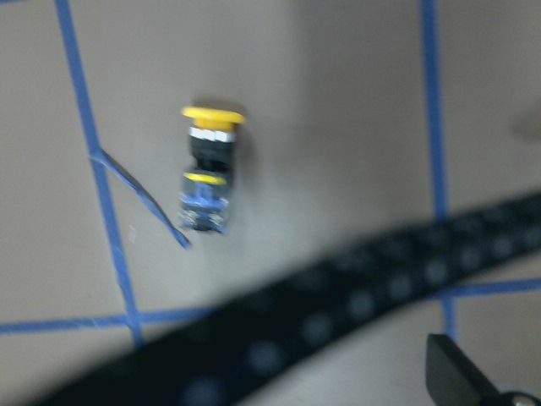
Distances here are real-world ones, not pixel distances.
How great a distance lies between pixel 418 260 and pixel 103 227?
0.24 meters

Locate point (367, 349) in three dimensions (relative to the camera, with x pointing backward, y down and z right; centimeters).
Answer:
(-30.6, 11.3, 7.4)

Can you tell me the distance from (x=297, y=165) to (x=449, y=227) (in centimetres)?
11.8

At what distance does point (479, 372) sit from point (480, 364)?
0.23 metres

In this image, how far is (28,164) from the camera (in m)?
0.29

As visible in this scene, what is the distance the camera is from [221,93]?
27.1 centimetres

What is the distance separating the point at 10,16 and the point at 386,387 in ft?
1.28

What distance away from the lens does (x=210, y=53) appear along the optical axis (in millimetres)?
266

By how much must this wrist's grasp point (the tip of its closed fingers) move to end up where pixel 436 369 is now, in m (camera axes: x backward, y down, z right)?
(0.025, -0.001, 0.044)

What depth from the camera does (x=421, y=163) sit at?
27.4cm

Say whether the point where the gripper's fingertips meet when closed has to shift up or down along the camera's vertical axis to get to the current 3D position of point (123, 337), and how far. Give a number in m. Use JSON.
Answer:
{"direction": "down", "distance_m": 0.050}

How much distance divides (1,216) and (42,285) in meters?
0.06

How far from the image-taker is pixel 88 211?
29.4 centimetres

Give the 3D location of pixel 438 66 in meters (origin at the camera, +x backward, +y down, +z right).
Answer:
(-0.259, -0.091, 0.109)

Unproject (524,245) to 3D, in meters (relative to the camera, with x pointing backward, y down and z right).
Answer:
(-0.282, 0.030, 0.182)

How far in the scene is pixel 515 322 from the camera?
29.5 centimetres

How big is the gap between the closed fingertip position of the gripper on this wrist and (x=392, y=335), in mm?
169

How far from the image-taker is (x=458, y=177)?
27.4cm

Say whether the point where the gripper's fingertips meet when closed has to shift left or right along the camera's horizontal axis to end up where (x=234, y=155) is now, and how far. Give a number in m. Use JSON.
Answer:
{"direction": "left", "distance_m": 0.039}

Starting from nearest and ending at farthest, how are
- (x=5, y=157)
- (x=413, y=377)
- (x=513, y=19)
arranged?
(x=513, y=19)
(x=5, y=157)
(x=413, y=377)

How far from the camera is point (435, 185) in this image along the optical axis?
0.907ft

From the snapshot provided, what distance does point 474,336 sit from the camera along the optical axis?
300mm

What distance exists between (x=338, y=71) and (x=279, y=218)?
11.0 centimetres

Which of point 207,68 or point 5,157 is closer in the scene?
point 207,68

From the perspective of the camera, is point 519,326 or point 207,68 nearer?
point 207,68

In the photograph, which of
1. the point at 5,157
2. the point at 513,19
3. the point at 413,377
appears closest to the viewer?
the point at 513,19

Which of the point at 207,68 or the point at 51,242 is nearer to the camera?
the point at 207,68
